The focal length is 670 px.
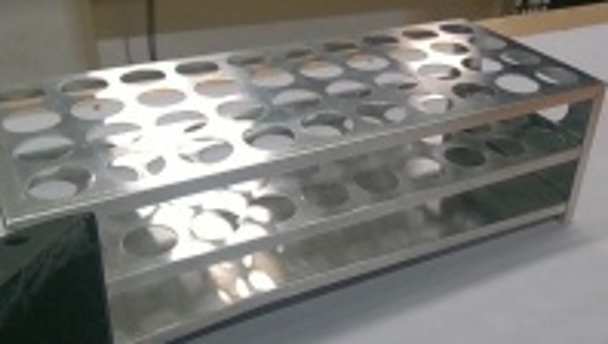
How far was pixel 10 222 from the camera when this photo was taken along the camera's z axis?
201 millimetres

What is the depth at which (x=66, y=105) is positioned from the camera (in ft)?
0.868

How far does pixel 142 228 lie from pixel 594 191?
0.794 feet

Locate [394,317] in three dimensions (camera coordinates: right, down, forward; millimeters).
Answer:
(37, 59, 264)

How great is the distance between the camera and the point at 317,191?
9.92 inches

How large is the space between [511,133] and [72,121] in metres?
0.181

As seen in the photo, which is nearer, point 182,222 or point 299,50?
point 182,222

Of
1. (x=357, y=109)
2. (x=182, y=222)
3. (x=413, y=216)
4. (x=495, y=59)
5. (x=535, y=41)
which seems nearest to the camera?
(x=182, y=222)

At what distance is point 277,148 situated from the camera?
237 mm

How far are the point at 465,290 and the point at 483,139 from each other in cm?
6.6

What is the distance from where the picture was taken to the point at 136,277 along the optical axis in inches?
8.70

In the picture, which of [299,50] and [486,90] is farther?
[299,50]

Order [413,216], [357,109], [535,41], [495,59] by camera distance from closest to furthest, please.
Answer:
[357,109] → [413,216] → [495,59] → [535,41]

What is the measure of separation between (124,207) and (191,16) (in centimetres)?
153.5

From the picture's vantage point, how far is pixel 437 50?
317 millimetres

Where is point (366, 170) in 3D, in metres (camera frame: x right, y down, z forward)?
(0.025, 0.000, 0.263)

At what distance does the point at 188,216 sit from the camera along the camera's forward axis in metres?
0.235

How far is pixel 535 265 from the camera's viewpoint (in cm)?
29.3

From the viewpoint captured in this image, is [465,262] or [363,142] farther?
[465,262]

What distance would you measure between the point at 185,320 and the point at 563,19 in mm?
575

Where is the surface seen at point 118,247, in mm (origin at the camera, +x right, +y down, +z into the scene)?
(-60, 25, 224)

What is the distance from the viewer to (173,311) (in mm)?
239

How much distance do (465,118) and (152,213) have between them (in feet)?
0.398
